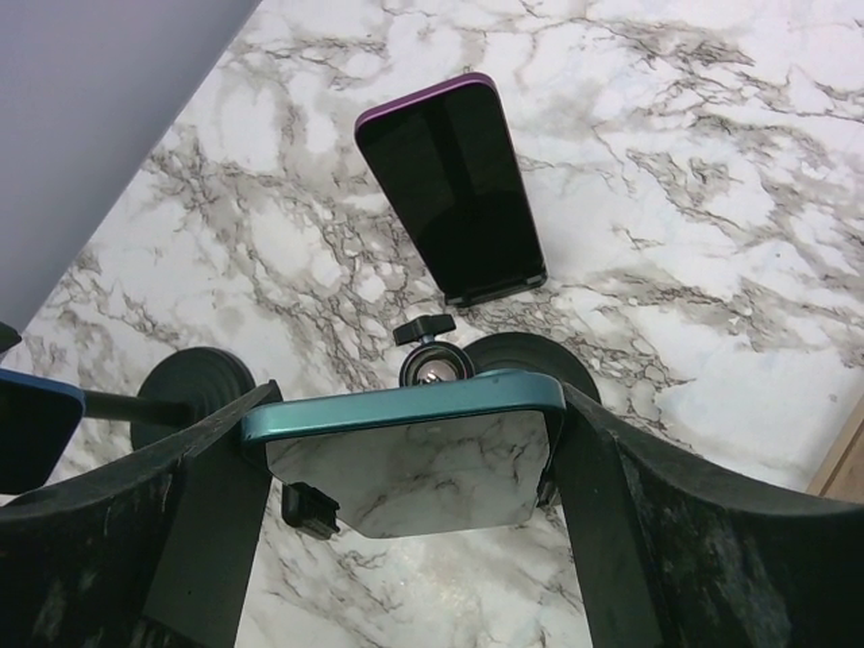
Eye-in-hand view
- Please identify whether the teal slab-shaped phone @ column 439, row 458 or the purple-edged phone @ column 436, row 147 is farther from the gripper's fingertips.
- the purple-edged phone
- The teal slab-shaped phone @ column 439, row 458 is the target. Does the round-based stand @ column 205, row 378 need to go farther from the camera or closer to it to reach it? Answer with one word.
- closer
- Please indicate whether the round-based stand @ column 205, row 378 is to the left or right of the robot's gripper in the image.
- left
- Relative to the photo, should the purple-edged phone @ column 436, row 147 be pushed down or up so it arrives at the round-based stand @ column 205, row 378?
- down
